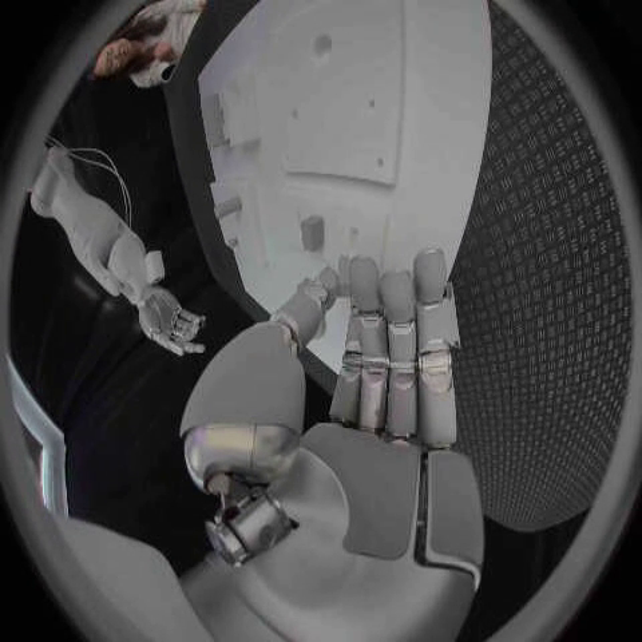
Depth estimate for the surface at (260, 298), please. Answer in millimetres.
362
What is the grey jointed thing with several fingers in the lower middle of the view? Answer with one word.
Hand
How far from the camera would you say the surface at (250, 257) is? Answer in millimetres.
272
The point located at (336, 122) is how far from the camera? Answer in millimetres.
95
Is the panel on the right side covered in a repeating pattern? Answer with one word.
Yes
What is the depth value of the surface at (194, 258)? Answer in millimetres.
926
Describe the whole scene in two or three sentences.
A large grey robotic hand with metal joints fills the lower middle of a round, fisheye-style view, reaching over a pale surface with a few small blocky shapes on it. Another robotic arm and hand is at the left against a dark background, and a dark textured panel with a repeating pattern is at the right. Part of what looks like a person's hand shows at the top left.
